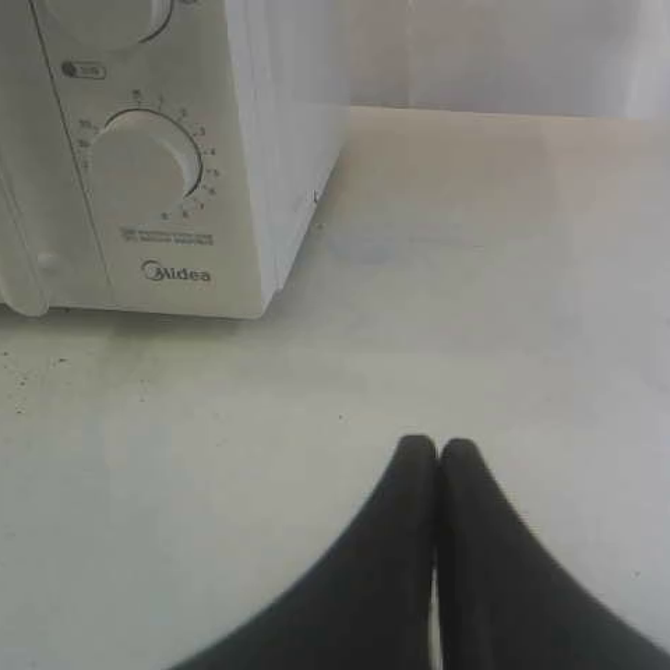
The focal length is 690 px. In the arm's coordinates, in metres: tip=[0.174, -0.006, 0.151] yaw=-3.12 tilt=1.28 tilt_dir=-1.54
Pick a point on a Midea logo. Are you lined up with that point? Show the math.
Midea logo: pixel (155, 272)
Where the gripper would land if lowered vertically: below the image
Error right in the image ≈ -0.145 m
Error up in the image ≈ 0.222 m
Image right, in the arm's axes = (cos(yaw), sin(yaw)) = (cos(-3.12), sin(-3.12)) = (-1.000, -0.022)
Image up, in the arm's axes = (-sin(yaw), cos(yaw)) = (0.022, -1.000)
Move = error right × image right + error up × image up = -0.145 × (-1.000, -0.022) + 0.222 × (0.022, -1.000) = (0.150, -0.219) m
Goal = tip + move = (0.174, -0.006) + (0.150, -0.219) = (0.324, -0.225) m
Length of the move = √(0.150² + (-0.219)²) = 0.265 m
Lined up (within 0.02 m)? 0.265 ≥ 0.02, so no
